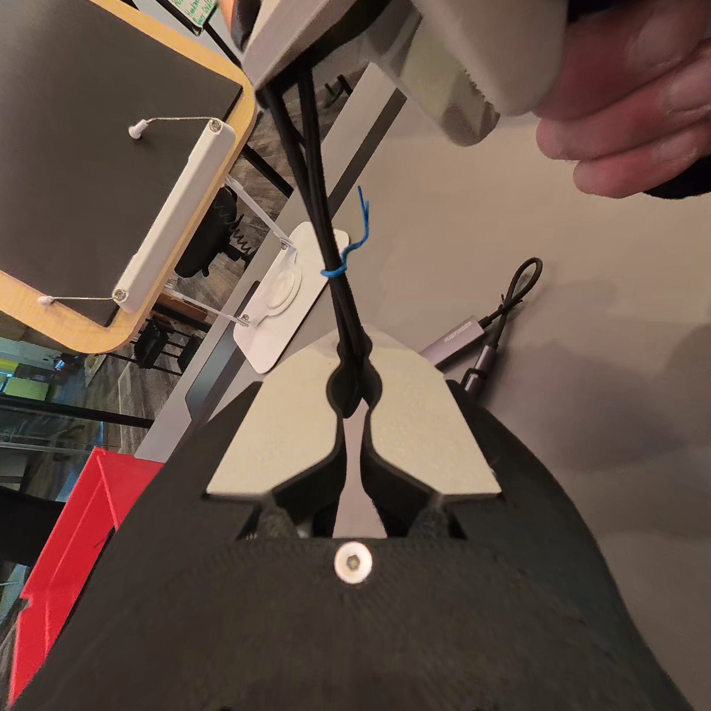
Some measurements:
Could you estimate how far point 511,164 is from the camera? I need it in centimeters.
Answer: 27.5 cm
Camera-to-point 477,258 range? I need it in centimeters.
Answer: 26.2 cm
Estimate depth: point 643,457. I need it in centimeters.
Answer: 15.7 cm
which is nearer, point 627,79 or point 258,208
Answer: Point 627,79
Please give distance of point 643,457 from point 477,258. I need it in centimeters.
Answer: 18.0 cm
Which is nearer to us in this shot, point 557,59 or point 407,105?
Answer: Point 557,59
Give the 3D distance separating point 627,79 and point 511,164. I need it in centimeters.
Answer: 22.4 cm
